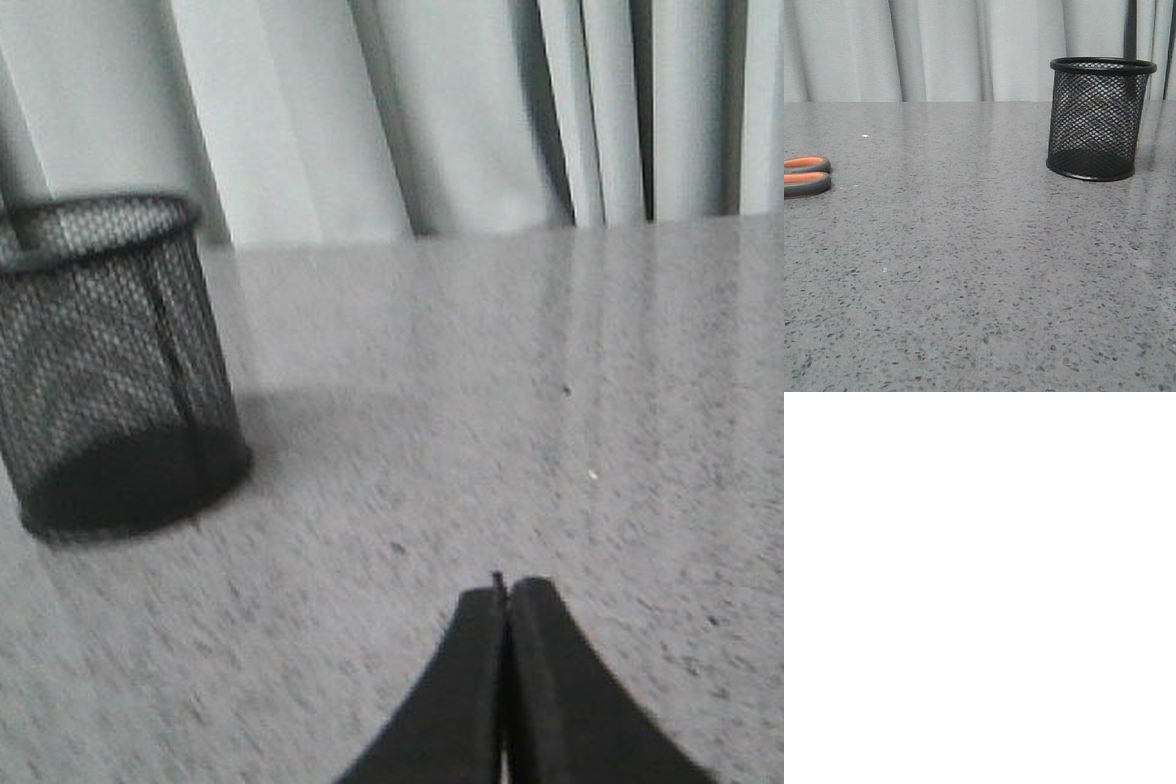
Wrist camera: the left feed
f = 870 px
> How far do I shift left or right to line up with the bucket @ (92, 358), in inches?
5.0 in to the left
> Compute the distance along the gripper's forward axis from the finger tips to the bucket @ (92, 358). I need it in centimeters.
16.2 cm
